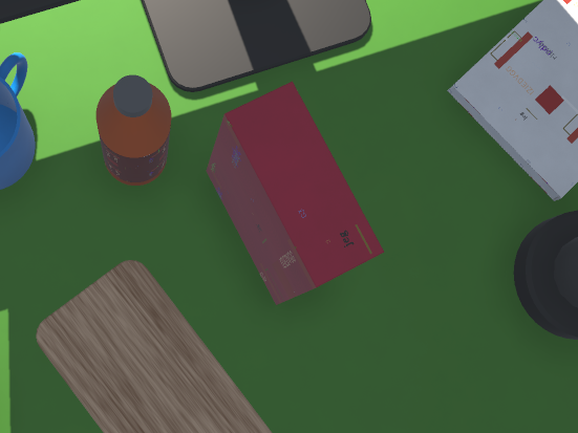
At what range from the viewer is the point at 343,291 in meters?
0.846

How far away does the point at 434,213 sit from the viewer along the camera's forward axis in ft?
2.873

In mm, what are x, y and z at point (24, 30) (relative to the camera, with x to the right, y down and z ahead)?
(-264, -186, 837)

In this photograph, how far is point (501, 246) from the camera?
0.881 meters

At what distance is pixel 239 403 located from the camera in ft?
2.371

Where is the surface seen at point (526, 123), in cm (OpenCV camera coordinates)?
(24.0, -9.5, 89.1)

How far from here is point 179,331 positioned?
0.724 meters

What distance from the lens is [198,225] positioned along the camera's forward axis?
2.734 feet

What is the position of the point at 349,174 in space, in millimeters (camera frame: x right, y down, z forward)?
(61, -42, 868)

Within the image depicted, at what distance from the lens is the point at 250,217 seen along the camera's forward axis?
74.7 cm

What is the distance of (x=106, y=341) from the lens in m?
0.713

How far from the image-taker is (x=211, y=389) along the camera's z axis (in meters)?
0.721

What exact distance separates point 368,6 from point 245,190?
0.300 m
